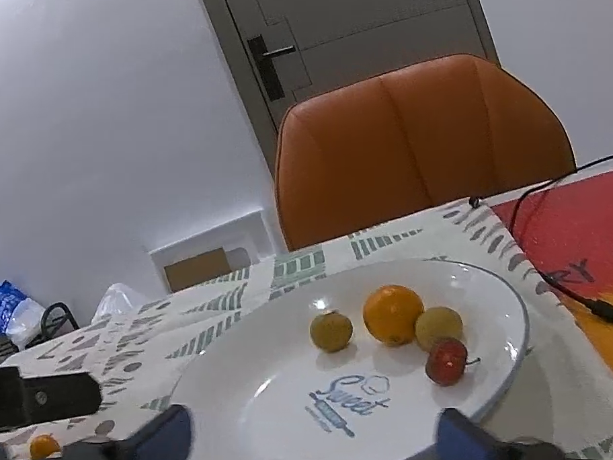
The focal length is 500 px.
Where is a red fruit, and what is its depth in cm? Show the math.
Position in the image: (448, 355)
Opposite edges: (440, 384), (453, 338)
Size in the image = sqrt((453 - 440)^2 + (384 - 338)^2) = 48 px
Actual size ≈ 2.6 cm
Distance from the camera = focal length * actual size / size in the image = 500 * 2.6 / 48 = 27.1 cm
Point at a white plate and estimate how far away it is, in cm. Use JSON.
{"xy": [269, 428], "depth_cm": 28.7}
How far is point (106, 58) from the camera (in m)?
1.554
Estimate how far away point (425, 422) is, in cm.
24.5
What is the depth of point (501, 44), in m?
1.464
